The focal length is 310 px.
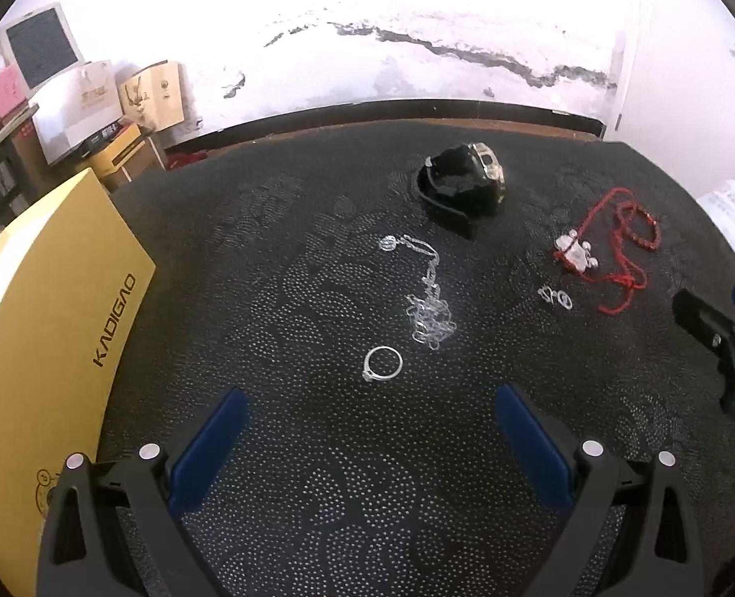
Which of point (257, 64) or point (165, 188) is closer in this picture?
point (165, 188)

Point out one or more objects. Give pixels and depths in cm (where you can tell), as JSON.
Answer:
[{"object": "silver pendant", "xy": [574, 253], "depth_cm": 18.4}, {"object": "closed yellow KADIGAO box", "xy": [41, 324]}, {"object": "old monitor", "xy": [41, 49]}, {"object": "silver ring", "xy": [383, 363]}, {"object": "silver chain", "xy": [429, 294]}, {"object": "dark patterned cloth", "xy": [316, 474], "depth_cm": 12.7}]

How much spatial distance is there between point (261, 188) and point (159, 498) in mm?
266

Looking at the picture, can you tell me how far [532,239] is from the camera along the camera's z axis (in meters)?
0.200

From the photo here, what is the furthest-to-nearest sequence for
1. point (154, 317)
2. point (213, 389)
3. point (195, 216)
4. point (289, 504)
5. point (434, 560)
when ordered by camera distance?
point (195, 216)
point (154, 317)
point (213, 389)
point (289, 504)
point (434, 560)

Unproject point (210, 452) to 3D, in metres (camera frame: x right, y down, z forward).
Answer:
(-0.049, 0.048, 0.078)

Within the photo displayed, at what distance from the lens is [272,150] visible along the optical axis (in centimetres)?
31.2

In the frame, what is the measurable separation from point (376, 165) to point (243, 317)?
0.181 metres

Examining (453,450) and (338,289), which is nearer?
(453,450)

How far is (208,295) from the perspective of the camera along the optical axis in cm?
19.5

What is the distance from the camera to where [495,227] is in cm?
20.9

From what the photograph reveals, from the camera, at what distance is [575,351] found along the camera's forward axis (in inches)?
5.87

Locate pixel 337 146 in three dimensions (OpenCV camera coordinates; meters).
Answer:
(-0.032, -0.161, 0.298)

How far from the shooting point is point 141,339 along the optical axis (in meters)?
0.177

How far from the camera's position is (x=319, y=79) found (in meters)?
1.138

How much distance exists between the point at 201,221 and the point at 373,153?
0.177m

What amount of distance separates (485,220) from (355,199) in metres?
0.104

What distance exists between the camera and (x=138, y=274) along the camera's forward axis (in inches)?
7.43
